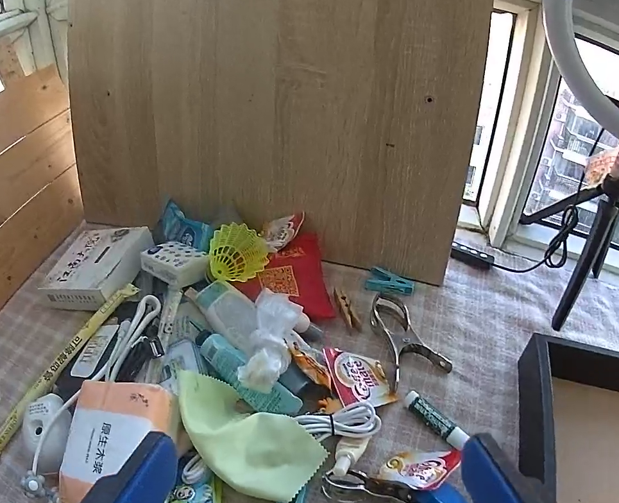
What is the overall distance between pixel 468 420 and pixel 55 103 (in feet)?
2.348

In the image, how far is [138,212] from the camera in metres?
0.538

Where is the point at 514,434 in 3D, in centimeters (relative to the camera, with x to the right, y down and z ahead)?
(18.7, 15.6, 29.3)

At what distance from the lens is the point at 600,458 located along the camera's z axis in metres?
0.258

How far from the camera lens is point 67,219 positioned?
0.555m

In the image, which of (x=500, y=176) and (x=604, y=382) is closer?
(x=604, y=382)

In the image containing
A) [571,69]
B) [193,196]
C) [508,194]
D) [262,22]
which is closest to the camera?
[571,69]

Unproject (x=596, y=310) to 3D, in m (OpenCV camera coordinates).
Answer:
(0.369, 0.058, 0.409)

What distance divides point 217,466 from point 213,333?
12.4 cm

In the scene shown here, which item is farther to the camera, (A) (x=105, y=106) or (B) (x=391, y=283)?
(A) (x=105, y=106)

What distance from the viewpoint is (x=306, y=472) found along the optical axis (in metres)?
0.264

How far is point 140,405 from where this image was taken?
24.5 centimetres

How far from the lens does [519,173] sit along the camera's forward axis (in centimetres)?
43.2

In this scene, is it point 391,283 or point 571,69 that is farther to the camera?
point 391,283

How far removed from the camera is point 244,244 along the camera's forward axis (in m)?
0.403

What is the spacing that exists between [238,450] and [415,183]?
0.307m

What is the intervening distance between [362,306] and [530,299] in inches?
8.34

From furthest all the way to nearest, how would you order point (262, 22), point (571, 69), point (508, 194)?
point (508, 194) > point (262, 22) > point (571, 69)

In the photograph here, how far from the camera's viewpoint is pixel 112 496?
0.068 m

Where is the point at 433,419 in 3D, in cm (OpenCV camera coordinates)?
(10.5, 13.8, 29.7)

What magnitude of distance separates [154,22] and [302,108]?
228 mm

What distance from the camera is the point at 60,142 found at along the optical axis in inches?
21.18

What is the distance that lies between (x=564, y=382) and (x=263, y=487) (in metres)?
0.313
